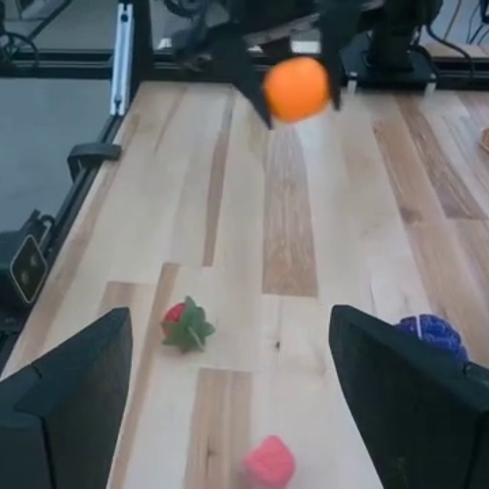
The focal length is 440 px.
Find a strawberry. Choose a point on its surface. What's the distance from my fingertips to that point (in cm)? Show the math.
Where the fingertips would meet: pixel (233, 323), depth ≈ 10.9 cm
Strawberry: pixel (186, 328), depth ≈ 31.5 cm
Forward = object depth - fingertip depth = 31.5 - 10.9 = 20.6 cm
Right of the fingertips ≈ -1.3 cm
Down from the fingertips ≈ 3.8 cm
Total distance = √(forward² + right² + down²) = √(20.6² + (-1.3)² + 3.8²) = 21.0 cm
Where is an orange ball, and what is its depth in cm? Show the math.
Location: (295, 80)
Opposite edges: (267, 98), (326, 79)
Span in the image = √((326 - 267)² + (98 - 79)²) = 62 px
Physical span ≈ 4.8 cm
Distance from the camera = focal length · physical span / span in the image = 440 · 4.8 / 62 = 34.1 cm
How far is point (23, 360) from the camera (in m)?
0.33
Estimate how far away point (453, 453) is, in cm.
6.4
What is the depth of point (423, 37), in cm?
68.2
